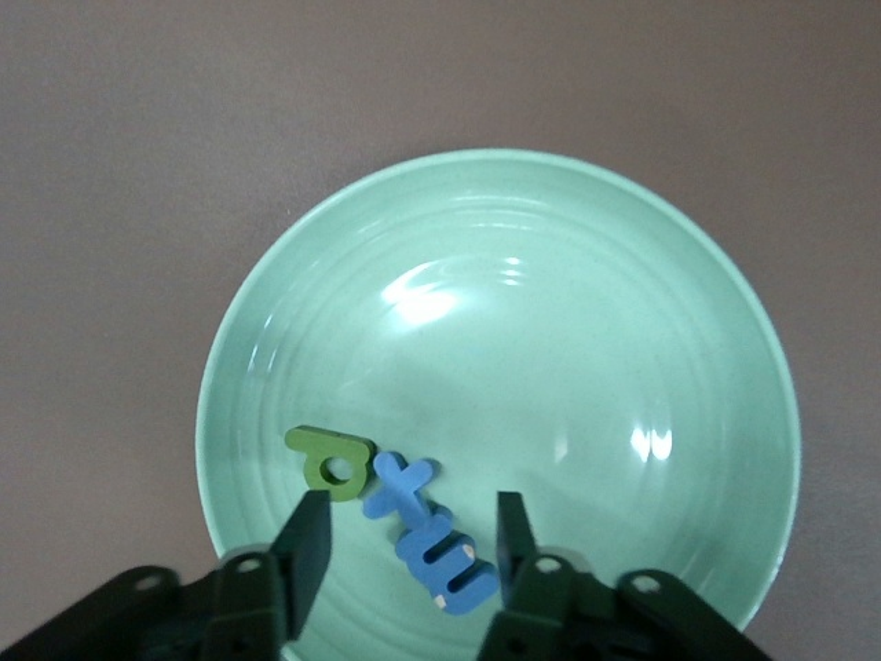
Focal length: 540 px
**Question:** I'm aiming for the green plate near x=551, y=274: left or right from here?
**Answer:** right

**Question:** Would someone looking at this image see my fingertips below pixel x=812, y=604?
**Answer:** no

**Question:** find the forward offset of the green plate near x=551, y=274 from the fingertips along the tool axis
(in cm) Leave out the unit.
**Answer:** 3.7

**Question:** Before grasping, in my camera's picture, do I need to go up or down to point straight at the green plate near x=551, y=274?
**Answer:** up

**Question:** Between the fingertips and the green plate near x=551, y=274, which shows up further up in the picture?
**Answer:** the green plate near x=551, y=274

